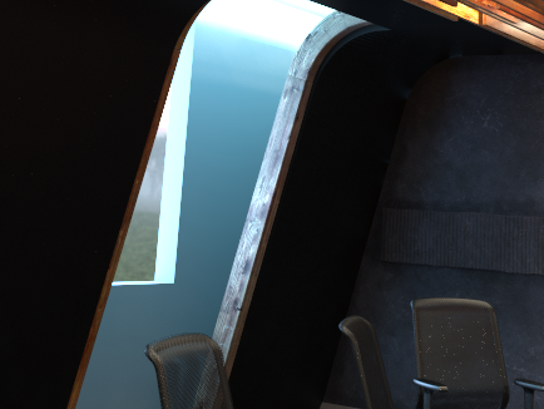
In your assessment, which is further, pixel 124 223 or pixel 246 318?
pixel 246 318

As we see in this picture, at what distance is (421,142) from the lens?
31.9 feet

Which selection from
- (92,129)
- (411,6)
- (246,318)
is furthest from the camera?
(246,318)

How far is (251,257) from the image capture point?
868cm

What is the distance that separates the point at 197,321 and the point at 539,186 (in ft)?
9.84

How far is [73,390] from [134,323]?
4.67 ft

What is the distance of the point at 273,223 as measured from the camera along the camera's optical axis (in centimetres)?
870

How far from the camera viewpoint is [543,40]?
7851 millimetres

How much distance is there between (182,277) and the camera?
9267 millimetres

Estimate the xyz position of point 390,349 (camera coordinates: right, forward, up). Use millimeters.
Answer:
(1006, 9855, -1186)

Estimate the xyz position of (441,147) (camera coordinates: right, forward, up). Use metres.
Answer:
(1.46, 9.62, 0.48)

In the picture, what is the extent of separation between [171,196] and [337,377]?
7.38 feet

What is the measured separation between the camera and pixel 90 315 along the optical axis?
287 inches

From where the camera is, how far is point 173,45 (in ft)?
23.1

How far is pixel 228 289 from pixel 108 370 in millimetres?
1046

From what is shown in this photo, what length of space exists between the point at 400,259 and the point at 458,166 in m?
0.95

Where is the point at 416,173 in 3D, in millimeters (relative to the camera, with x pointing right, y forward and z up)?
(1259, 9752, 266)

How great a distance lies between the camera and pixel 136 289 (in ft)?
28.8

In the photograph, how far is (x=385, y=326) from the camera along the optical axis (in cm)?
989

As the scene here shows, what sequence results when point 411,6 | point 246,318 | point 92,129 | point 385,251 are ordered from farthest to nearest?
point 385,251 > point 246,318 > point 411,6 > point 92,129

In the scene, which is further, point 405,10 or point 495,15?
point 405,10

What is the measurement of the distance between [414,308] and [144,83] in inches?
83.4
